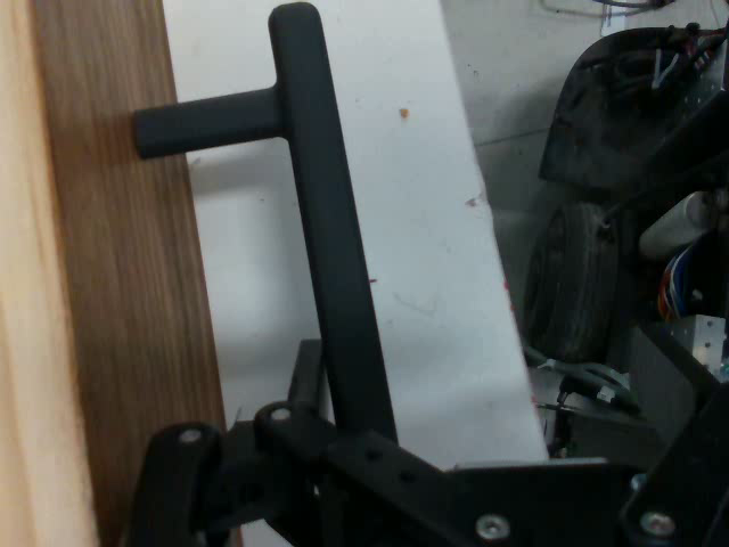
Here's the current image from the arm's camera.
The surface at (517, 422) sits 22.7 centimeters from the camera.
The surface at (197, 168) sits 24.6 centimeters from the camera.
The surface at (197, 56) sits 25.1 centimeters from the camera.
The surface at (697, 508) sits 9.4 centimeters from the camera.
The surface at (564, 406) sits 59.3 centimeters from the camera.
